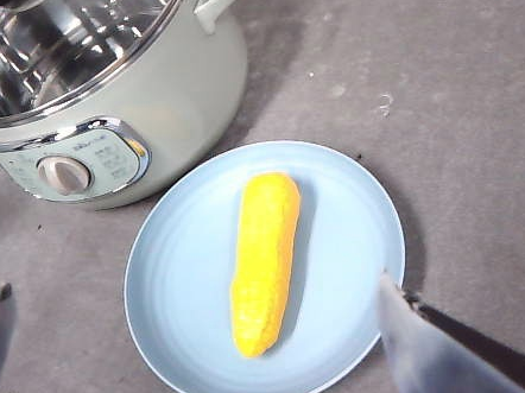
Q: Tell me if the fingertips are on the left or right side of the corn as seen in the image.
A: Left.
Q: Can you tell if your hand is to the right of the plate at [349, 238]? Return a boolean.
A: False
Q: The lid: move left or right to align with the gripper?
A: Right.
Q: On screen, must the plate at [349, 238] move down or up to reach the lid?
A: Up.
Q: Which direction on screen, down or up, brings the corn to the lid?
A: Up.
